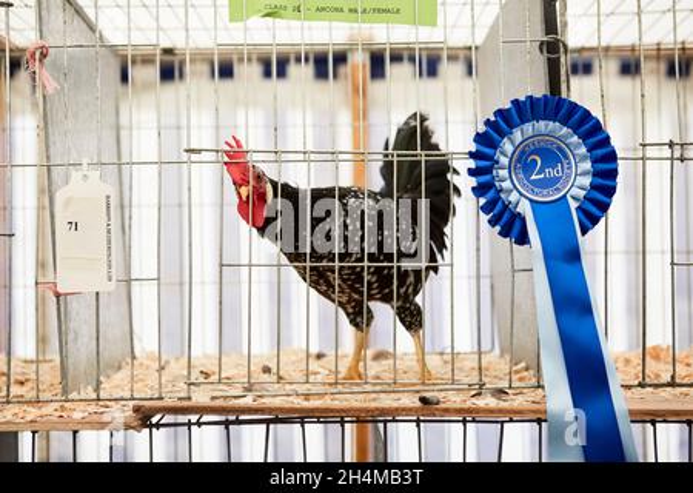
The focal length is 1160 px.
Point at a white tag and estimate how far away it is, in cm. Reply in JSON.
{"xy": [85, 234], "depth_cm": 98.7}
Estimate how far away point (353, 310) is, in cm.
115.1
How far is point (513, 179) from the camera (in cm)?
94.6
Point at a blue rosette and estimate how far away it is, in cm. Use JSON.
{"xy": [552, 216], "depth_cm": 93.7}
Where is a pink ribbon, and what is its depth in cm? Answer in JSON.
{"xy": [40, 67], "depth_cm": 102.6}
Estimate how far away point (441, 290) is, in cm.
161.2
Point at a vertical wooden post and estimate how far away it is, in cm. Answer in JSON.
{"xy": [359, 182], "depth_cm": 155.4}
